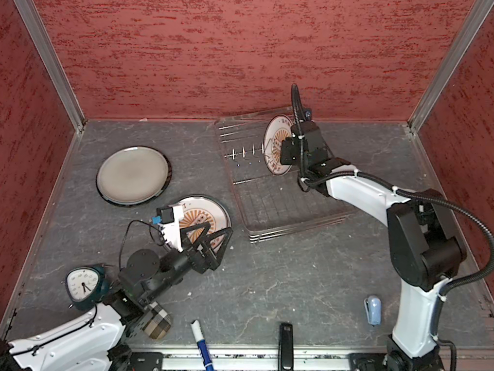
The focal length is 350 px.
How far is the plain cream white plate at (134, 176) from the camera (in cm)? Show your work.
True size ~ 22.1 cm
Endpoints: (97, 176), (171, 176)
Apparent size = 171 - 97 = 74 px
Depth = focal length * true size / apparent size = 350 * 22.1 / 74 = 104.5 cm
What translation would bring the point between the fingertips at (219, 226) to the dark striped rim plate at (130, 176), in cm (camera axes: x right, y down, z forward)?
-27.6, -9.3, 28.3
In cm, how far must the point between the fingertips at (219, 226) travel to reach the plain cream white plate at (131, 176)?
40.6
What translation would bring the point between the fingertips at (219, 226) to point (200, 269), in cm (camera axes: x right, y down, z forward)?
-3.4, 6.8, -8.1
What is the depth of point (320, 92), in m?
1.19
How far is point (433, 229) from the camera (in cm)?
57.2
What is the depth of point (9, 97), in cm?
89.6
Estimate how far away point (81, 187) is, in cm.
106.9
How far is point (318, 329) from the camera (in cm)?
81.6
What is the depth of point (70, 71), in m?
1.13
